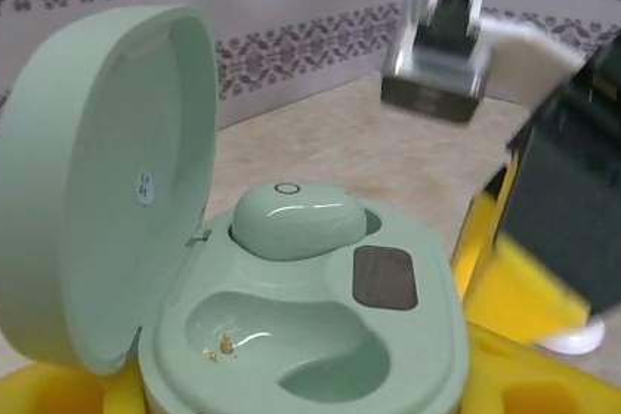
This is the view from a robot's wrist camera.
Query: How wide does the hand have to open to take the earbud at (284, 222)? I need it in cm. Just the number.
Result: 1.2
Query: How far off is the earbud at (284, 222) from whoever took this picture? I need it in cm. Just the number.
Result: 9.2
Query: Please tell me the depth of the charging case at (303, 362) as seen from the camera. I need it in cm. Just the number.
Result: 7.5
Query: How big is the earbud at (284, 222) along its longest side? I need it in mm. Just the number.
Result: 22
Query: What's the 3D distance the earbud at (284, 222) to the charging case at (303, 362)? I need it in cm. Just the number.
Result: 2.4
